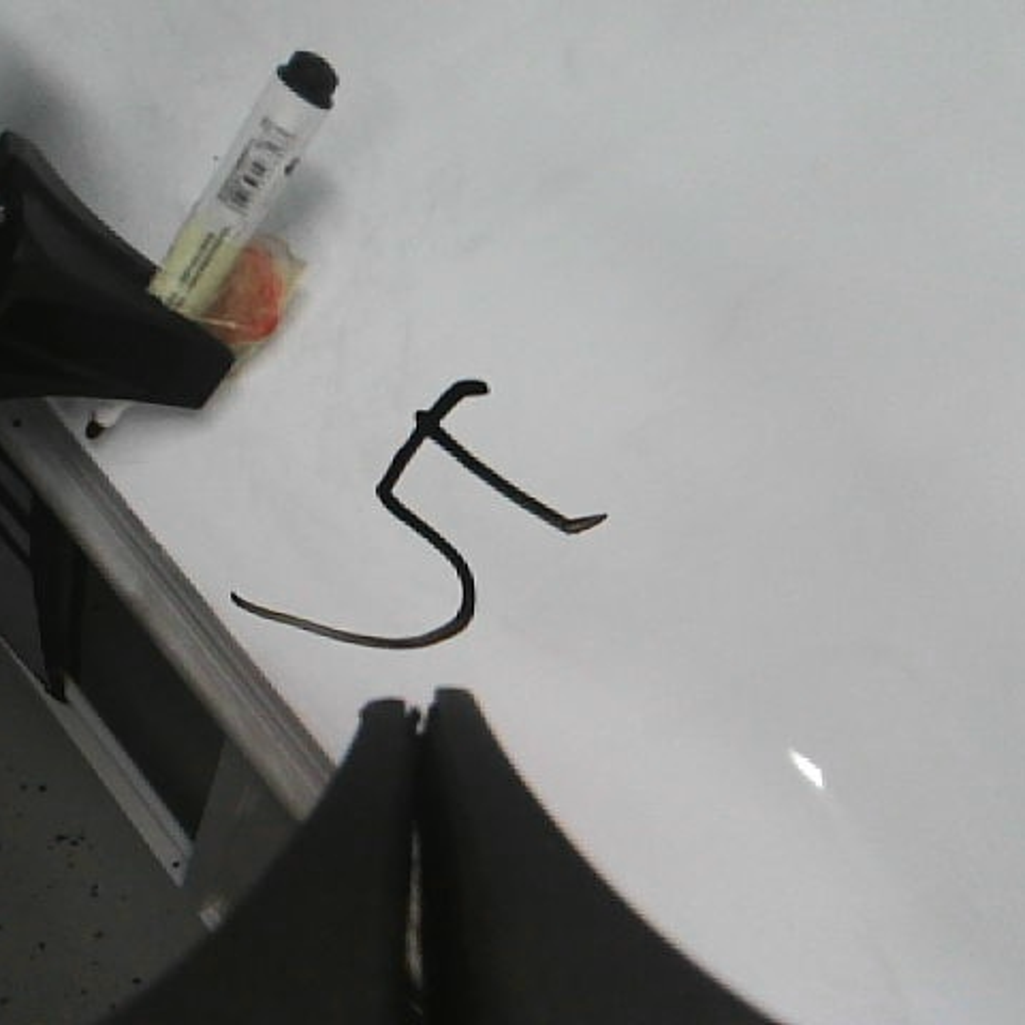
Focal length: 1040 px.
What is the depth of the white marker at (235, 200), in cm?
27.6
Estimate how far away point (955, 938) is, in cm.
24.1
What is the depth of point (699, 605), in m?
0.263
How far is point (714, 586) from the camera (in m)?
0.262
